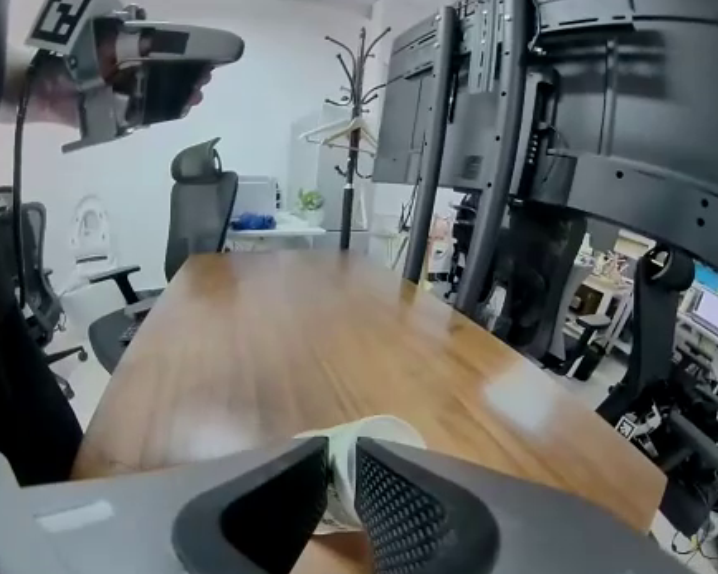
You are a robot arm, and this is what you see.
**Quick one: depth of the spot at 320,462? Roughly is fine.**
~0.09 m

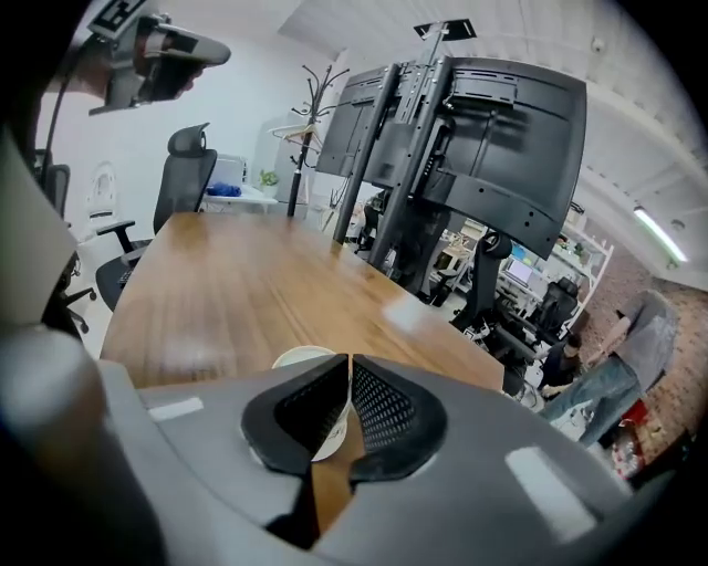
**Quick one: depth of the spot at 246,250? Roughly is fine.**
~0.36 m

